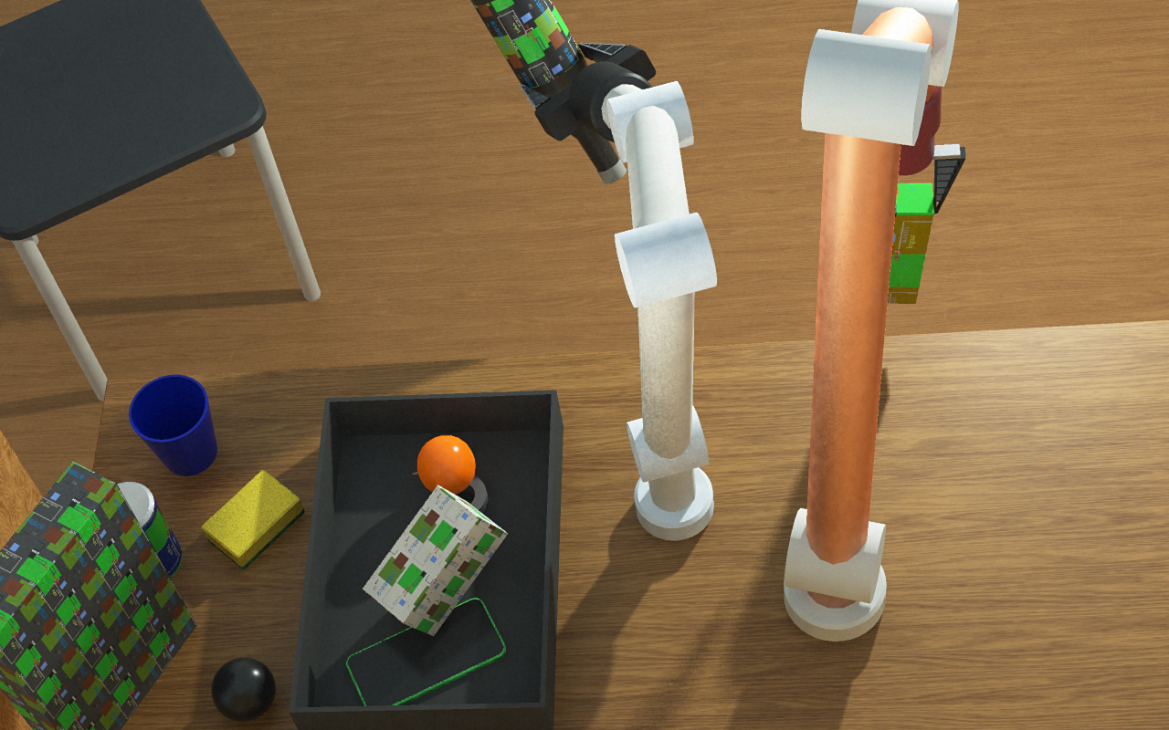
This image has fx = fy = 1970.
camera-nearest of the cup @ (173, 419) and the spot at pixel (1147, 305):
The cup @ (173, 419)
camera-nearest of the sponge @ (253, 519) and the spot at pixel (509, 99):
The sponge @ (253, 519)
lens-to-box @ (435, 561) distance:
2.0 m
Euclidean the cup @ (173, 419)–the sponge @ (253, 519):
0.2 m
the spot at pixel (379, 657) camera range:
2.1 m
